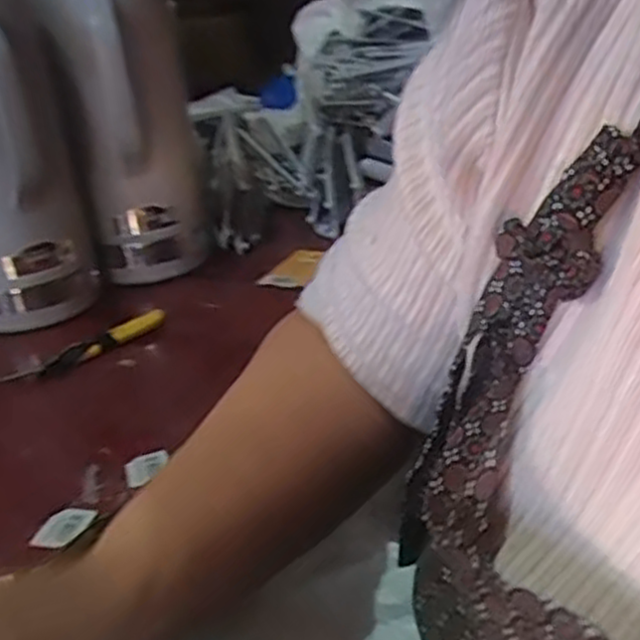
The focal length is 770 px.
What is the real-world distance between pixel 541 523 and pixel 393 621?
49.8cm

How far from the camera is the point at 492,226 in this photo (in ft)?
0.838

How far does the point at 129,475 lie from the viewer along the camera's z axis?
0.500m

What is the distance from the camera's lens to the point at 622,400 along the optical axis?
0.701 feet

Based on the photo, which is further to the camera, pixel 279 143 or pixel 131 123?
pixel 279 143

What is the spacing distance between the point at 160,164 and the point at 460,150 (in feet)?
1.963

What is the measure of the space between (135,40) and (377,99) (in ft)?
1.058

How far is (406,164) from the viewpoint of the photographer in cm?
30.8

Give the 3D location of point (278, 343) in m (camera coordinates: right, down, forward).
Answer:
(-0.022, 0.012, 0.406)

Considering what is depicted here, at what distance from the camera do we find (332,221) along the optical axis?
895mm

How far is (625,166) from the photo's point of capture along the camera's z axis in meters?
0.211

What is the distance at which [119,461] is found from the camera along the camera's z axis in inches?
20.25

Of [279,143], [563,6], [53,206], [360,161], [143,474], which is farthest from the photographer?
[279,143]

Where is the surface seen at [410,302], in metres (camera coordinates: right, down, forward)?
(0.039, -0.007, 0.330)

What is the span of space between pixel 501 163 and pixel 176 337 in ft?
1.588

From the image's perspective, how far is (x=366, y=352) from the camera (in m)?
0.367

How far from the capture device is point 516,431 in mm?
256

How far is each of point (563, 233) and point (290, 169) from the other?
2.729 ft

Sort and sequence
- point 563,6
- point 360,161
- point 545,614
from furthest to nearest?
point 360,161, point 563,6, point 545,614

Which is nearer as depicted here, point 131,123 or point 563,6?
point 563,6

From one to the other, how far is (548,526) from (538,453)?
0.076 feet

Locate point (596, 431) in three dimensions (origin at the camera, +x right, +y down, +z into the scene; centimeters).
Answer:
(8.0, 3.2, 22.3)

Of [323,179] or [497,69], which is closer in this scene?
[497,69]
